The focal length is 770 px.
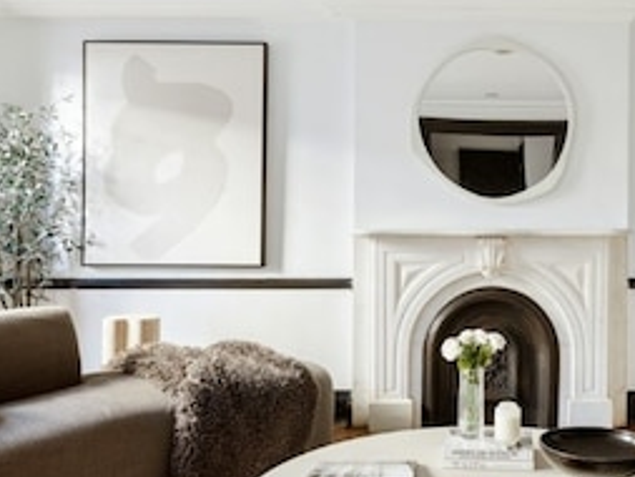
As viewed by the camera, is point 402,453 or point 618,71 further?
point 618,71

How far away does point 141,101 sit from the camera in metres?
4.76

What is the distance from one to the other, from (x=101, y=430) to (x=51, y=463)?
0.21 meters

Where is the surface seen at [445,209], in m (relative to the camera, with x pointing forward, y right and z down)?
(4.35, 0.74, -0.16)

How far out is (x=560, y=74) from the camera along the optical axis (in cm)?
417

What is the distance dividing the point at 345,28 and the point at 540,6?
1.14 m

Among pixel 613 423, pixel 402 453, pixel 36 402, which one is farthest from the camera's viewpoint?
pixel 613 423

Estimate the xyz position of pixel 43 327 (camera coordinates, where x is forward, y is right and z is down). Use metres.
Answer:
(3.66, -1.11, 0.38)

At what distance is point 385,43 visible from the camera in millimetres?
4416

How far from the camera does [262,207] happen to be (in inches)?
182

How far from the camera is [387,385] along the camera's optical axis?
14.3ft

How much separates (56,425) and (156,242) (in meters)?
1.87

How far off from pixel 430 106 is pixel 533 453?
93.9 inches

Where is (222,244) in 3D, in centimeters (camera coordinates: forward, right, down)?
(468, -50, 4)

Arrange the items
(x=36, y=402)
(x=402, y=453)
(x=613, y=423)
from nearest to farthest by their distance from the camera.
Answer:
(x=402, y=453) < (x=36, y=402) < (x=613, y=423)

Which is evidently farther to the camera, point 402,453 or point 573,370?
point 573,370

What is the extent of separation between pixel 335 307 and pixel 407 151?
1.00 metres

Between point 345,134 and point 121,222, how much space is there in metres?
1.36

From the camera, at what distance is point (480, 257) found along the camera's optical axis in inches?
165

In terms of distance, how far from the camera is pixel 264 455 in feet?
10.5

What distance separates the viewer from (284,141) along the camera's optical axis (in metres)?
4.65

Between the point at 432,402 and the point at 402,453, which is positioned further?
the point at 432,402

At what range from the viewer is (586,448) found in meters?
2.23
